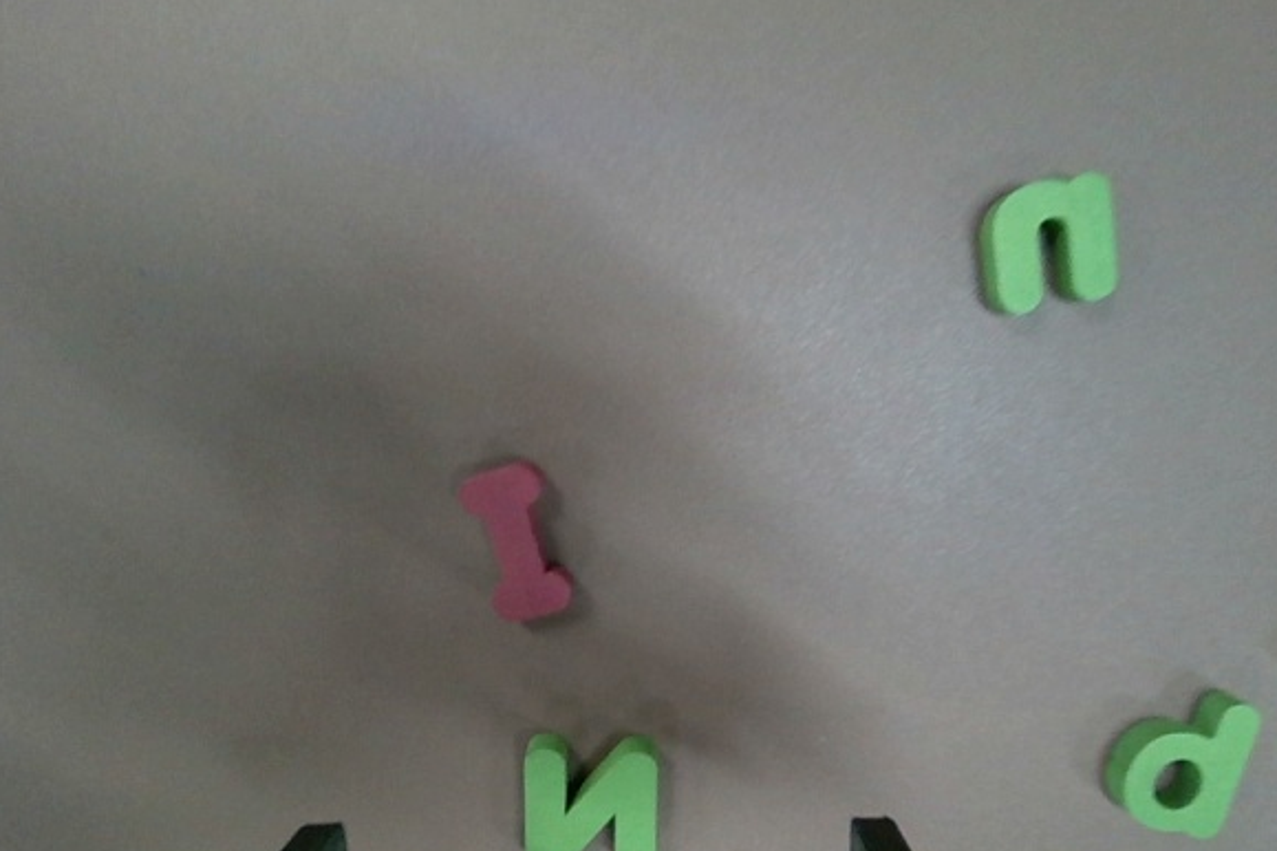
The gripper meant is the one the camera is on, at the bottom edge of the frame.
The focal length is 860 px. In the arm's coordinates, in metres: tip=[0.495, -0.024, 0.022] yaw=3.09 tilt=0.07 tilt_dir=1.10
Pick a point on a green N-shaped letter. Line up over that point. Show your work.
Green N-shaped letter: at (616, 796)
Where the gripper would land: (609, 780)
Gap right in the image ≈ 0.001 m
Gap up in the image ≈ -0.004 m
Image right, in the arm's axes = (cos(yaw), sin(yaw)) = (cos(3.09), sin(3.09)) = (-0.999, 0.052)
Image up, in the arm's axes = (-sin(yaw), cos(yaw)) = (-0.052, -0.999)
Move = gap right × image right + gap up × image up = 0.001 × (-0.999, 0.052) + (-0.004) × (-0.052, -0.999) = (-0.001, 0.004) m
New position = tip + move = (0.495, -0.024) + (-0.001, 0.004) = (0.494, -0.020) m
Length of the move = √((-0.001)² + 0.004²) = 0.004 m
Lined up to begin with (within 0.02 m)? 0.004 < 0.02, so yes
